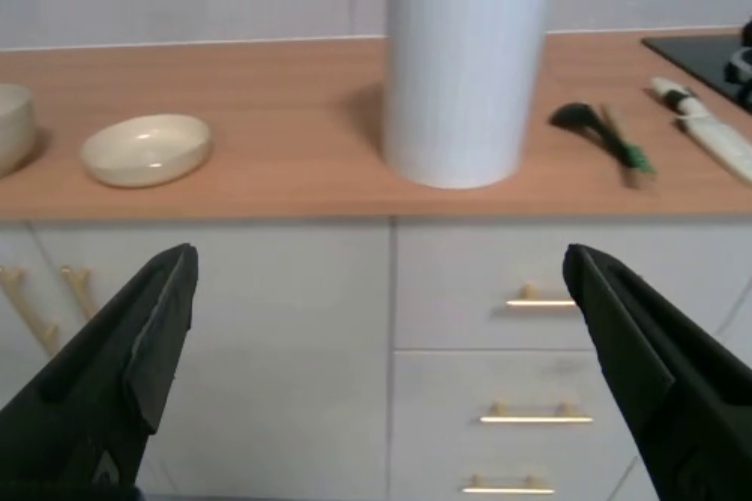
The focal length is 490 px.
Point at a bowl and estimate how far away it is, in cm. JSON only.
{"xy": [147, 149], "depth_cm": 54.3}
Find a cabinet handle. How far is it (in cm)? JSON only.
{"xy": [44, 330], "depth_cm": 63.9}
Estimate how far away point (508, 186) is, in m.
0.476
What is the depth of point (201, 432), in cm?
83.2
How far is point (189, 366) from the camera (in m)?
0.685
